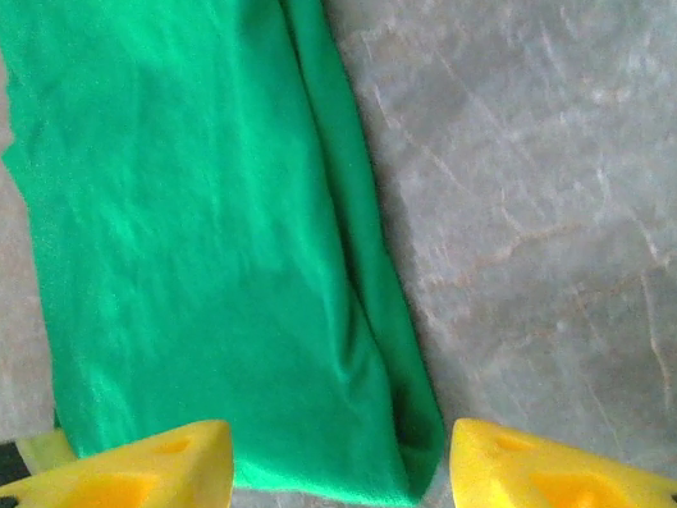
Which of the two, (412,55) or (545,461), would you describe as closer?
(545,461)

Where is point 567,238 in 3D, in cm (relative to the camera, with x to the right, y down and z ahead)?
(4.9, -0.3, 10.6)

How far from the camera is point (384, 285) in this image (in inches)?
5.28

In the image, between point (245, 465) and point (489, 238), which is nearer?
point (489, 238)

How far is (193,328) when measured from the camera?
17.9cm

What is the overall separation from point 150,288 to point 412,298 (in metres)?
0.11

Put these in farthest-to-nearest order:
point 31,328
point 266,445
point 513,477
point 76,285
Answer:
point 31,328 > point 76,285 > point 266,445 > point 513,477

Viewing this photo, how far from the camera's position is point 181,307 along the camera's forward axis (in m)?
0.18

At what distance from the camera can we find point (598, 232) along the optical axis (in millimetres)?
102

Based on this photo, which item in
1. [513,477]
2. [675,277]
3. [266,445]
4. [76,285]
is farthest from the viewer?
[76,285]

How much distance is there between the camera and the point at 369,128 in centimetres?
13.7

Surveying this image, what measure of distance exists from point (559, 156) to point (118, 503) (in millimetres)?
103

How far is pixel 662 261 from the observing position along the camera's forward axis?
0.10 metres

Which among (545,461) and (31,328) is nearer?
(545,461)

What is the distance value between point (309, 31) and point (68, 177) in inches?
5.88

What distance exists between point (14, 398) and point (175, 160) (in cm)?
32.4

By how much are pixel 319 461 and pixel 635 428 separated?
0.08 metres

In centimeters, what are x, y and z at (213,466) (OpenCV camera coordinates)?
(-2.0, 3.5, 8.1)

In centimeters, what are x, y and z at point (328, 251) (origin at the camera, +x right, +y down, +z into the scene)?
(-0.3, -0.1, 13.4)

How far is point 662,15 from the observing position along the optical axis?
0.299 feet

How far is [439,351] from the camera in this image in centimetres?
13.0

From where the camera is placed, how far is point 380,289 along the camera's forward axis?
0.13 metres

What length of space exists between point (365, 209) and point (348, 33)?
50mm
